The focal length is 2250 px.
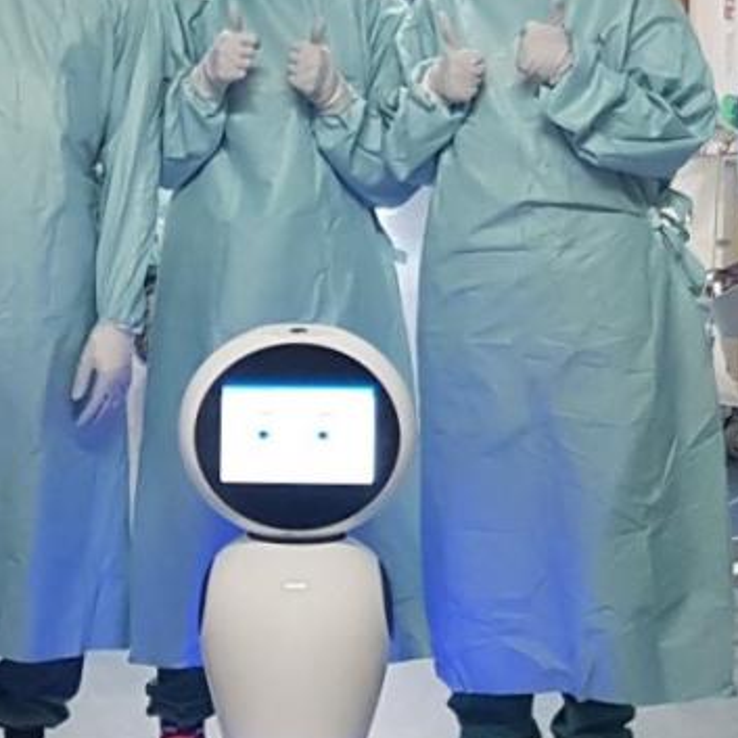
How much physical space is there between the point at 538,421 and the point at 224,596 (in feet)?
1.57

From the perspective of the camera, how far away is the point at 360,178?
2989mm

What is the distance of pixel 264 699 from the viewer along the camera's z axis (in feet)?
9.22

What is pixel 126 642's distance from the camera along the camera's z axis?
10.0ft

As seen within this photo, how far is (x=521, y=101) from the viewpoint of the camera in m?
2.91

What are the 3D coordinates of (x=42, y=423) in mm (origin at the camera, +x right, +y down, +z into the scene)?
(-429, 72, 2951)

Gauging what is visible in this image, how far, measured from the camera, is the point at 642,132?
2.86 m

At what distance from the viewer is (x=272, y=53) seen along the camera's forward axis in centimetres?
299

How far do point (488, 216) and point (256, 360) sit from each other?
1.22 ft

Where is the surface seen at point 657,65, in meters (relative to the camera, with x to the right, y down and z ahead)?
(0.37, -0.39, 2.91)

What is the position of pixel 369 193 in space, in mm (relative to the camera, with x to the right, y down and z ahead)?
(0, -236, 3021)

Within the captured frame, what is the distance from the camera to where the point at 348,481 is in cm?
281

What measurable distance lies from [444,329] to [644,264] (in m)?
0.28

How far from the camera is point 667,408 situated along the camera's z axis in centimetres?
301

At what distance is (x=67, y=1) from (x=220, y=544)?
0.76 m

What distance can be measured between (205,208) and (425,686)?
1217mm

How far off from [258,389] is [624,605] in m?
0.57

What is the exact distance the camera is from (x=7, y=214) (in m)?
2.91
